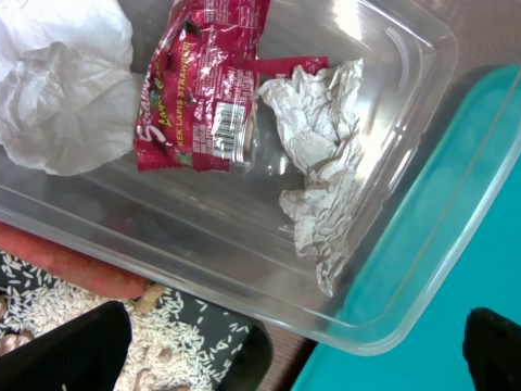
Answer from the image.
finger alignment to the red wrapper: 0.052 meters left; 0.039 meters up
